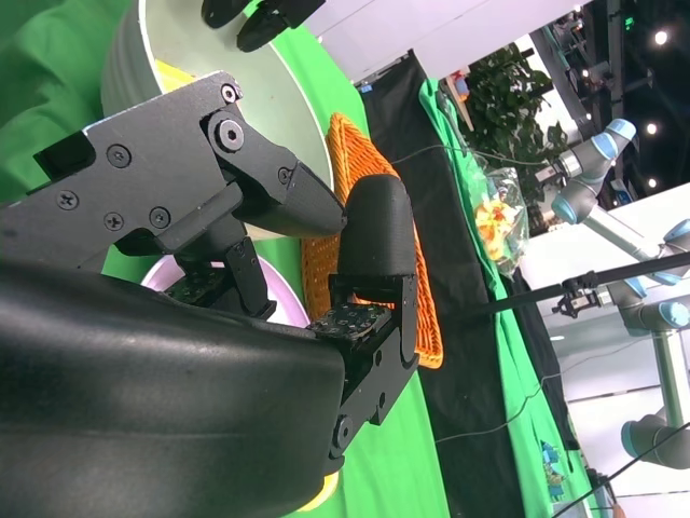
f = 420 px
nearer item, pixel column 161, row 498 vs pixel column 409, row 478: pixel column 161, row 498
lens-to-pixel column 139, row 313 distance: 7 cm
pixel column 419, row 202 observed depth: 103 cm
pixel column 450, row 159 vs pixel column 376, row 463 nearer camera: pixel column 376, row 463
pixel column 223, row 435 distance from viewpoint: 8 cm
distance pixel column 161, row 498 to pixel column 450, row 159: 103 cm
